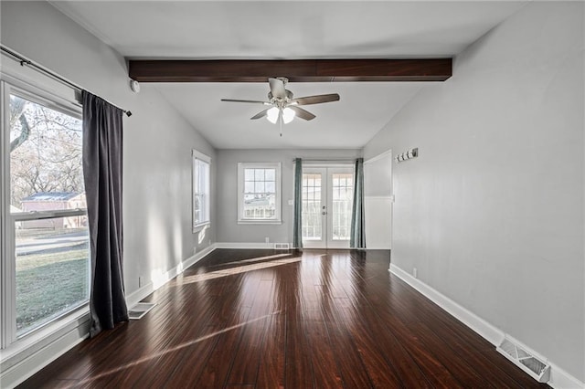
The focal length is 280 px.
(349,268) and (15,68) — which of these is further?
(349,268)

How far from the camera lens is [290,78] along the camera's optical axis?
116 inches

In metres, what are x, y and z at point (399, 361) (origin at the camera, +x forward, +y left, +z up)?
(2.07, -0.80, -1.24)

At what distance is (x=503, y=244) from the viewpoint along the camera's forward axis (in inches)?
88.3

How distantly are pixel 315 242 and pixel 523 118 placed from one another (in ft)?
17.1

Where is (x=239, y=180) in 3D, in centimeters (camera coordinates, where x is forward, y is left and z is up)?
(686, 130, 35)

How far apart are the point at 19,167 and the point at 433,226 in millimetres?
3836

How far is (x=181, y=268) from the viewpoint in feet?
14.8

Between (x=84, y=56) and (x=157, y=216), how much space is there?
1961mm

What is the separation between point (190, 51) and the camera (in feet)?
8.88

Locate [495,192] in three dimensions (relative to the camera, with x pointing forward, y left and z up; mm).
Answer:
(2316, -1701, 19)

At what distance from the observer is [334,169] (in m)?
6.84

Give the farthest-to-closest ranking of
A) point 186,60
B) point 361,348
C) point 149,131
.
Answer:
point 149,131 > point 186,60 > point 361,348

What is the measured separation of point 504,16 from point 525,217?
61.7 inches

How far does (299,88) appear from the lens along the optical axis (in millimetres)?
3414

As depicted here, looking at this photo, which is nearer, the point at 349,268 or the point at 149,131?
the point at 149,131

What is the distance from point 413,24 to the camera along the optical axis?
2.26m

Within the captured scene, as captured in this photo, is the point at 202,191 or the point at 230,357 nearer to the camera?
the point at 230,357

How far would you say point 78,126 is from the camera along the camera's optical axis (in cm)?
241

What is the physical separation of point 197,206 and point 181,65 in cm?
324

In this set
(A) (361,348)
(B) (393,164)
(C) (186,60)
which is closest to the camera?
(A) (361,348)

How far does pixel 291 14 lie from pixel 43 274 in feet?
8.94

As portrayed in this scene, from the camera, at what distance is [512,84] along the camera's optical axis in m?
2.16
